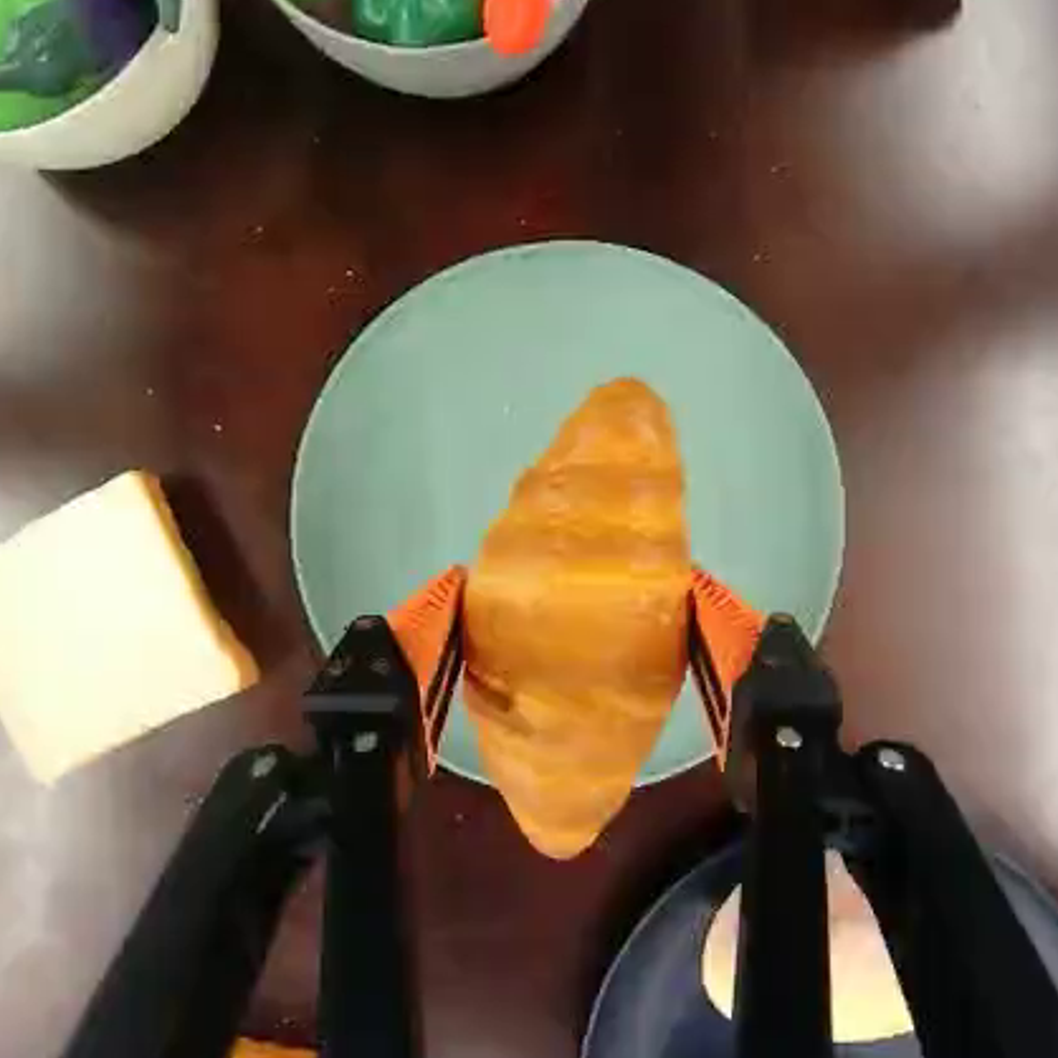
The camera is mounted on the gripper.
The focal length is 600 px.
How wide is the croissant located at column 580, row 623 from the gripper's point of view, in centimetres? 5.9 cm
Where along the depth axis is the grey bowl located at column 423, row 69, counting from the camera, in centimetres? 25.0 cm
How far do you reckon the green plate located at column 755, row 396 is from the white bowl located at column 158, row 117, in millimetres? 300 mm
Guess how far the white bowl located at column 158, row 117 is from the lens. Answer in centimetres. 26.7 cm
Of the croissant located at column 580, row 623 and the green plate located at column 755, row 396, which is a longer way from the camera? the green plate
